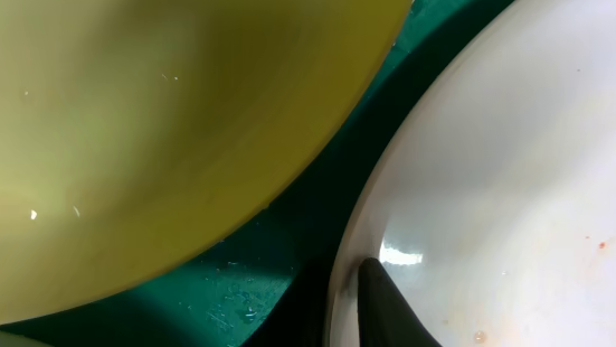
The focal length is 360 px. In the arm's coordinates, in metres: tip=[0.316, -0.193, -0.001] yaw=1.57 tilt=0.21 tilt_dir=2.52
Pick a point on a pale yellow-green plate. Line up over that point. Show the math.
Pale yellow-green plate: pixel (182, 56)
Where the gripper would land: (339, 275)
Error right in the picture ≈ -0.035 m
Error up in the picture ≈ 0.055 m
Picture right, in the arm's axes = (cos(yaw), sin(yaw)) = (cos(1.57), sin(1.57)) = (0.001, 1.000)
Picture up, in the arm's axes = (-sin(yaw), cos(yaw)) = (-1.000, 0.001)
Move = error right × picture right + error up × picture up = -0.035 × (0.001, 1.000) + 0.055 × (-1.000, 0.001) = (-0.055, -0.035) m
Goal = tip + move = (0.316, -0.193) + (-0.055, -0.035) = (0.261, -0.228) m
Length of the move = √((-0.055)² + (-0.035)²) = 0.065 m
Lined up before moving (within 0.02 m)? 0.065 ≥ 0.02, so no
